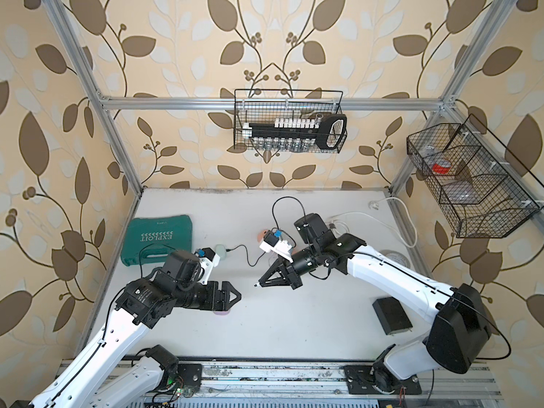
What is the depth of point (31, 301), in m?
0.677
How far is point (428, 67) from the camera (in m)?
0.856
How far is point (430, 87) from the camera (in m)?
0.901
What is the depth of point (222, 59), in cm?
83.9
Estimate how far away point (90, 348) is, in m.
0.437
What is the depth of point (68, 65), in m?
0.817
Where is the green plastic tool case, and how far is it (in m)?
(144, 241), 0.995 m
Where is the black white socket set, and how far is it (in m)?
(326, 131), 0.845 m
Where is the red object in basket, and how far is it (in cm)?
(441, 167), 81.1 cm
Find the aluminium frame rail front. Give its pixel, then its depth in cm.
(142, 393), 59.5 cm
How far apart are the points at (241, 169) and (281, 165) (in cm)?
17.5
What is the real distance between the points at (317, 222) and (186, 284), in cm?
33.1
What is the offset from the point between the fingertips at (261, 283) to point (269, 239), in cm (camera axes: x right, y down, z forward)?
2.0, -12.1, -4.5
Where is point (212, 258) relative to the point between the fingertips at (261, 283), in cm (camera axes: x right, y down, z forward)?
-12.3, -7.3, -3.1
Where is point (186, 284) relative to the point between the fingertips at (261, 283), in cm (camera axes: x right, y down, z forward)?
-16.2, -3.5, -14.5
